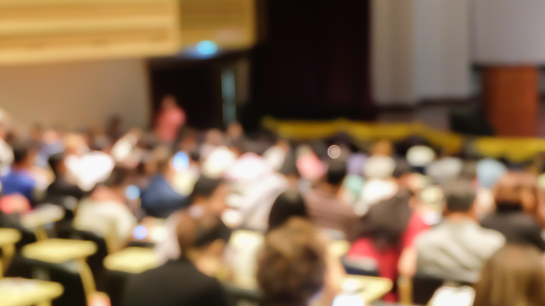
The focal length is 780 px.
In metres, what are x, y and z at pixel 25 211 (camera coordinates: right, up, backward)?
(-1.98, -0.47, -6.18)

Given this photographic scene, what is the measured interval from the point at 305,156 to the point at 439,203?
1565mm

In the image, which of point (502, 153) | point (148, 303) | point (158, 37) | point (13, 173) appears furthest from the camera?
point (158, 37)

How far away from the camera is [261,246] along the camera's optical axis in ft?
8.74

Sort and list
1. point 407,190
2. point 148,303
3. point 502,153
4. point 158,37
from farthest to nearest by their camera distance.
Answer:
point 158,37 → point 502,153 → point 407,190 → point 148,303

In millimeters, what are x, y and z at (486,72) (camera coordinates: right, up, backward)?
(3306, 1245, -12012)

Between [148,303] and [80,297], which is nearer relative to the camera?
[148,303]

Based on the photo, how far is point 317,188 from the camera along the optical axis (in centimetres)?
528

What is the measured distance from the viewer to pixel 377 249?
179 inches

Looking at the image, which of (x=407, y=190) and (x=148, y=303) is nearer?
(x=148, y=303)

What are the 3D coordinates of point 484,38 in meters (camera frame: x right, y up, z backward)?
(4.11, 2.22, -15.09)

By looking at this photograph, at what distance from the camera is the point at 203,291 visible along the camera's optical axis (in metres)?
3.11

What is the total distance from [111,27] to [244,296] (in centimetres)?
869

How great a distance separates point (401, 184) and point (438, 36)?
1031cm

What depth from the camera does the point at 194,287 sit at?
3.11 m

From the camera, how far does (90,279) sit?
487cm

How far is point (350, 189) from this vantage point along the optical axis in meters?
6.61

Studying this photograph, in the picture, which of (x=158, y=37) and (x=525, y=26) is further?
(x=525, y=26)

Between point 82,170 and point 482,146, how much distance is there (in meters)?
5.60

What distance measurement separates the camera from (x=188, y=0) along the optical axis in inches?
514

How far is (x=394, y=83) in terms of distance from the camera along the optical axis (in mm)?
15142

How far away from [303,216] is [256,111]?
10.9 metres

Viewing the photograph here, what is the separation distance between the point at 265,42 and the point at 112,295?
11432mm
